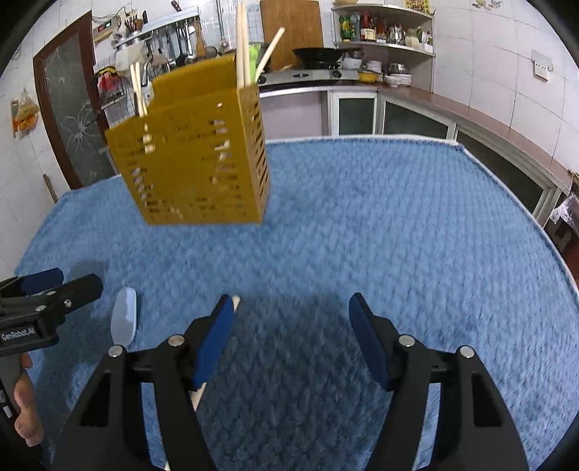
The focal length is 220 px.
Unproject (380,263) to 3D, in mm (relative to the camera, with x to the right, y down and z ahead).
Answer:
(75, 21, 173)

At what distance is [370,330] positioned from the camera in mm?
86

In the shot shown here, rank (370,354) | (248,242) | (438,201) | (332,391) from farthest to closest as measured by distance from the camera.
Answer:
1. (438,201)
2. (248,242)
3. (332,391)
4. (370,354)

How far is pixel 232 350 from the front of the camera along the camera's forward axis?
0.132 metres

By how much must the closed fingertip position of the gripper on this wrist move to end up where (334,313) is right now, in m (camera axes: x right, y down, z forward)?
(0.030, 0.016, 0.018)

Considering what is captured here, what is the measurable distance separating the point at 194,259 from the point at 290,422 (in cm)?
15.6

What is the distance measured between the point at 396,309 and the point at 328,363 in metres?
0.062

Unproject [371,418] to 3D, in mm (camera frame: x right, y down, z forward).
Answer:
(48, 106, 92)

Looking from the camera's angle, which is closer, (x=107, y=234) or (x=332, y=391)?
(x=332, y=391)

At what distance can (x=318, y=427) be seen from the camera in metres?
0.093

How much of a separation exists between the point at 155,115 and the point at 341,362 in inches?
9.10

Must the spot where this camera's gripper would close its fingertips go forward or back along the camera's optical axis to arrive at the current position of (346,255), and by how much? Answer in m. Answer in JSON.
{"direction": "forward", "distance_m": 0.052}

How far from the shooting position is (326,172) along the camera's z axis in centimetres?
28.1

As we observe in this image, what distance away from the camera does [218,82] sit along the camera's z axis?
18.2 cm

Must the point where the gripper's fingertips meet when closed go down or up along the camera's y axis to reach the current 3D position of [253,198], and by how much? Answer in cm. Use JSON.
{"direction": "up", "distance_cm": 7.2}

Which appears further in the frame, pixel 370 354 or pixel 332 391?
pixel 332 391

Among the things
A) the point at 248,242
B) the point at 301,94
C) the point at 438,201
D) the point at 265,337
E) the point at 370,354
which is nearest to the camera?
the point at 370,354

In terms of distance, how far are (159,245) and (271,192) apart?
0.140m

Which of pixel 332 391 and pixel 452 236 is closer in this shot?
pixel 332 391

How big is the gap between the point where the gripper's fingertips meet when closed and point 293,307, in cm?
2.7

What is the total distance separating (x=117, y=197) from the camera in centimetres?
30.2

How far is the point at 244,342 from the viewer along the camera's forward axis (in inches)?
5.33

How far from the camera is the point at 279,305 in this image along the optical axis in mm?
155

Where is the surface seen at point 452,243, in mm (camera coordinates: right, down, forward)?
(163, 5, 180)

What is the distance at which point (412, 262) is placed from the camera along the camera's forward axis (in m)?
0.170

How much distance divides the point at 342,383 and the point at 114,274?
0.771 ft

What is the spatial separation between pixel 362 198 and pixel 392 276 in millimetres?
106
